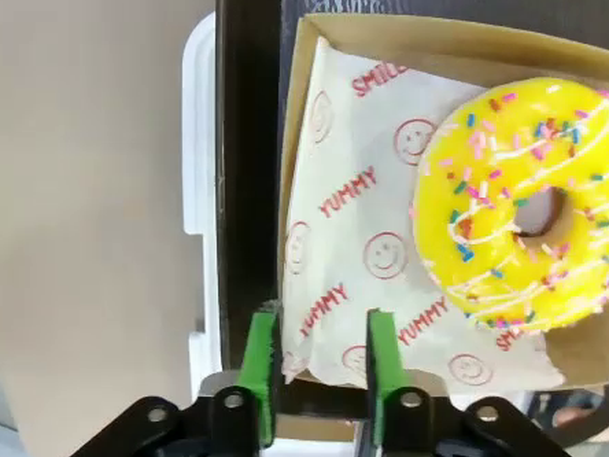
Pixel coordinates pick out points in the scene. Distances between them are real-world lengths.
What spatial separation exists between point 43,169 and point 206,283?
0.182 meters

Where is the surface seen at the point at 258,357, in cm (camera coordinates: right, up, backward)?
(-1.1, -3.2, -11.9)

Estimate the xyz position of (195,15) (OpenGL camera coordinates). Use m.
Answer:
(-0.085, 0.165, -0.358)

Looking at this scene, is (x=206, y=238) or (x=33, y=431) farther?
(x=33, y=431)

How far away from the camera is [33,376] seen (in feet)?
1.620

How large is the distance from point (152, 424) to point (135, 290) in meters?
0.376

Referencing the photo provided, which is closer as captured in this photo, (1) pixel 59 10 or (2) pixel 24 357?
(1) pixel 59 10

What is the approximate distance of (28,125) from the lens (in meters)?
0.393

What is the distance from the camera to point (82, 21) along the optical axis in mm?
360

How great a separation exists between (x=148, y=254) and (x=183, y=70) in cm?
17.1

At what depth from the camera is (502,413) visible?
0.313ft

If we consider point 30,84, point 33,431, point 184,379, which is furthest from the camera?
point 33,431

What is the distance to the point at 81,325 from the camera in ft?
1.526

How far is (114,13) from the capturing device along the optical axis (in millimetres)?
358

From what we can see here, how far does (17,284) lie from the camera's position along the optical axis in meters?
0.451

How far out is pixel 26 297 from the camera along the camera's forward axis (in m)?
0.456

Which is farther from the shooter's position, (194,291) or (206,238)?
(194,291)

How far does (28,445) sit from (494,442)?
65.0 cm

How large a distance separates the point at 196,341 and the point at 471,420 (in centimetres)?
37.1

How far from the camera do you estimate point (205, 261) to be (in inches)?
16.24

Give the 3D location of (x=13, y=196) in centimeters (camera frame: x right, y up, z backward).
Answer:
(-27.6, 2.8, -41.7)

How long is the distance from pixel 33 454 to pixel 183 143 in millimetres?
488

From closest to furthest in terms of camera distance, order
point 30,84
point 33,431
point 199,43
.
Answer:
point 199,43 < point 30,84 < point 33,431
